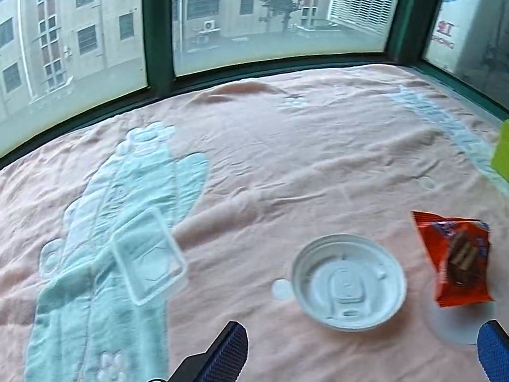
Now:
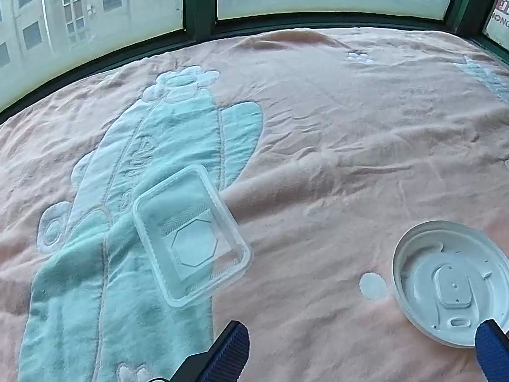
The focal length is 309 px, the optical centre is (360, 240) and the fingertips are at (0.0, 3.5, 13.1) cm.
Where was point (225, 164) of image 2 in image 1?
[178, 205]
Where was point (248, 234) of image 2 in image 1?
[190, 256]
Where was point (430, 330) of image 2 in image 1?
[323, 319]
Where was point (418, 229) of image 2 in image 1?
[317, 243]
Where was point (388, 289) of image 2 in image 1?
[292, 290]
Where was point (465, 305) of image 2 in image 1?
[357, 299]
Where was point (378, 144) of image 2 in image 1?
[297, 179]
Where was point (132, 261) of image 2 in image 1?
[111, 279]
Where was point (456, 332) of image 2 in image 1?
[348, 321]
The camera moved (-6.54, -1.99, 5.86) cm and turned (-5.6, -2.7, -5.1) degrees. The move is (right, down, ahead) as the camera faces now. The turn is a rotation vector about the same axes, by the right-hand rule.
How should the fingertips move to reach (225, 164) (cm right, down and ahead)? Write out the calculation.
Same point in image 1: (178, 205)
Lens distortion: too large to triangulate
Estimated depth: about 23.6 cm
Right of the camera: about -11.3 cm
Down from the camera: about -6.4 cm
Offset = (right, down, depth) - fingertips = (-11.3, -6.4, 23.6) - (0.0, 3.5, 13.1) = (-11.3, -9.9, 10.5) cm
Is that point where the fingertips would close? no
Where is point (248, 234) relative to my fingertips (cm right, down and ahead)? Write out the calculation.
Same point in image 1: (190, 256)
Lens distortion: too large to triangulate
Estimated depth: about 20.3 cm
Right of the camera: about -7.7 cm
Down from the camera: about -0.5 cm
Offset = (right, down, depth) - fingertips = (-7.7, -0.5, 20.3) - (0.0, 3.5, 13.1) = (-7.7, -4.0, 7.2) cm
Is that point where the fingertips would close? no
